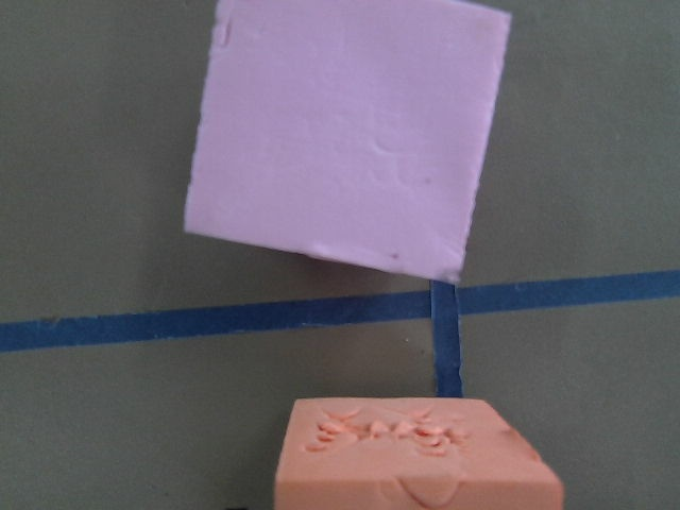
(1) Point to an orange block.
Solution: 414,469
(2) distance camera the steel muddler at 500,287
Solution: steel muddler not found
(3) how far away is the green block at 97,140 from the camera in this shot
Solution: not in this picture
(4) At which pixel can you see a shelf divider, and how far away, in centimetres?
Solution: not in the image
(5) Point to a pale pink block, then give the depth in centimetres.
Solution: 341,137, 10.6 centimeters
